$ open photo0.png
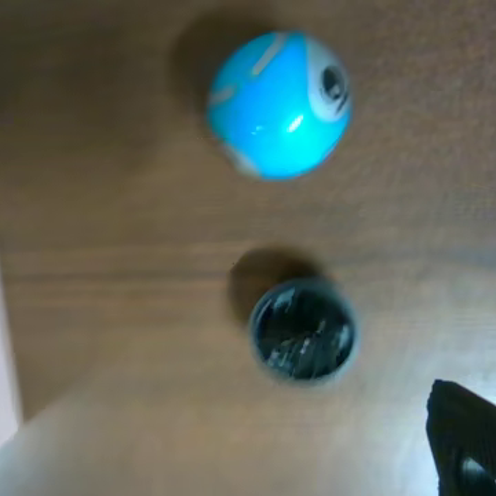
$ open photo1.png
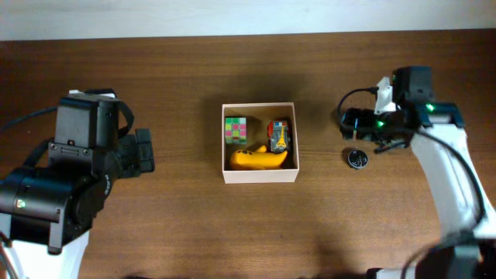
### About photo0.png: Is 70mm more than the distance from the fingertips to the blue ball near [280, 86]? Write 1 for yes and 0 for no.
0

